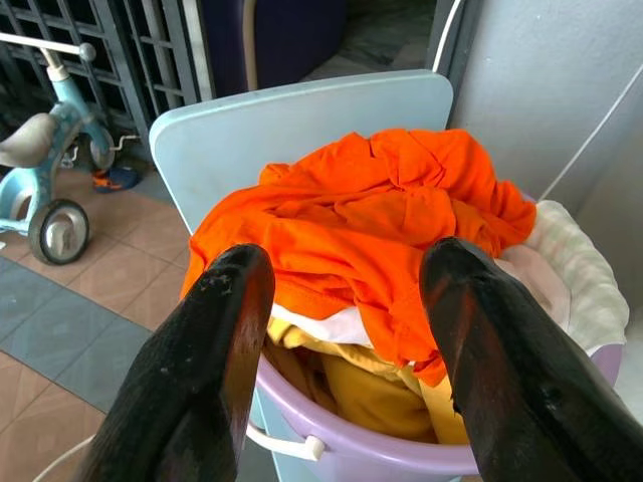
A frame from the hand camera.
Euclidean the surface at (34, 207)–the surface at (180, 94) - 499 mm.
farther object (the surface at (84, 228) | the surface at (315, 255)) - The surface at (84, 228).
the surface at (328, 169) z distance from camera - 415 mm.
